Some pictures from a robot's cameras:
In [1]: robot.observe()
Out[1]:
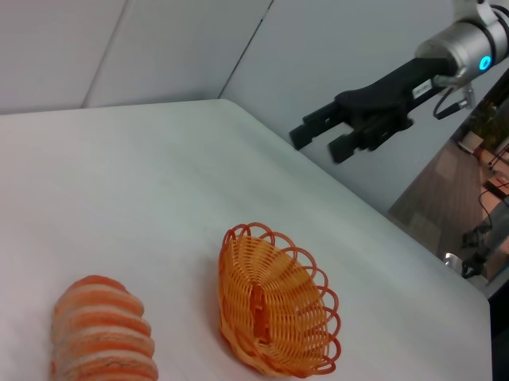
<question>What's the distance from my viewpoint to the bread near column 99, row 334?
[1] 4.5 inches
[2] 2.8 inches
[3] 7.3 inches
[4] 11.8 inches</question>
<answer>4</answer>
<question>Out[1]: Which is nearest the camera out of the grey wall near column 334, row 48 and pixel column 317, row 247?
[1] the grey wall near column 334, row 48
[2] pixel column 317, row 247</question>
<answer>2</answer>
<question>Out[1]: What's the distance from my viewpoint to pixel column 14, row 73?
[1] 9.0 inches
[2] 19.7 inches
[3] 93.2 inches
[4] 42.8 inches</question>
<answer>2</answer>
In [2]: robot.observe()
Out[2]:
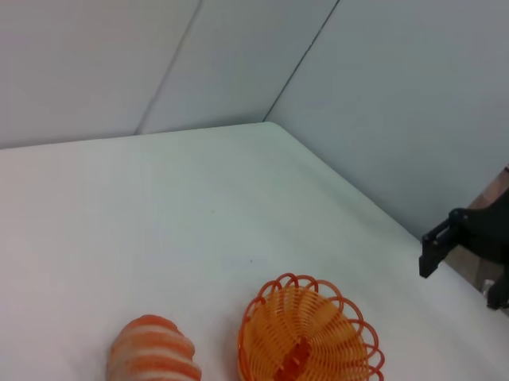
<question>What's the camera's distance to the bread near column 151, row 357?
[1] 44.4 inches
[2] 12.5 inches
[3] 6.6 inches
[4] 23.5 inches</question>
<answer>2</answer>
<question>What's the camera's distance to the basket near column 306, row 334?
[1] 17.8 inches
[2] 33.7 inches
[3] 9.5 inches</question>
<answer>1</answer>
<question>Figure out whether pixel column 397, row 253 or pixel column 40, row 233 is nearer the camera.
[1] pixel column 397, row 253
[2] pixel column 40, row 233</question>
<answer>2</answer>
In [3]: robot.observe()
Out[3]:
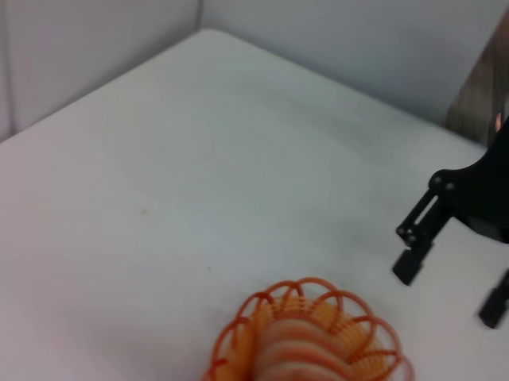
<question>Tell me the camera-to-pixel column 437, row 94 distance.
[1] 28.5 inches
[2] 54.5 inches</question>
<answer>1</answer>
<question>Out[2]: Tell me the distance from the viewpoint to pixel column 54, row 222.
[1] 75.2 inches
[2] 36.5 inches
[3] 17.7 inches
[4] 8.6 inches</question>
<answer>3</answer>
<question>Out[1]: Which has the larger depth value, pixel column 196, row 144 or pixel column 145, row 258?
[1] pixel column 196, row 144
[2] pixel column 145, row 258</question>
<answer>1</answer>
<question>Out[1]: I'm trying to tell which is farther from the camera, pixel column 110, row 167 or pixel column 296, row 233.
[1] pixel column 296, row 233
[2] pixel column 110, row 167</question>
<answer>1</answer>
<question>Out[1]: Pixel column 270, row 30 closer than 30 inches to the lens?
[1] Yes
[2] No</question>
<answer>2</answer>
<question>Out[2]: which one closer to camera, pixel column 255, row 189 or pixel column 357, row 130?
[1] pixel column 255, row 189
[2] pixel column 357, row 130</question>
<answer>1</answer>
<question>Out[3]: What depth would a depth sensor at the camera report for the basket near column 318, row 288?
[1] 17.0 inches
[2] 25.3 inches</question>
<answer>1</answer>
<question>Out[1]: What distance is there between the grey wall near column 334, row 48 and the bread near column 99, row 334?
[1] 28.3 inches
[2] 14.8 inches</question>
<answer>1</answer>
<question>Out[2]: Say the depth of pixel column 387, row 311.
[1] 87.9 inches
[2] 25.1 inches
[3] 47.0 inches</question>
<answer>2</answer>
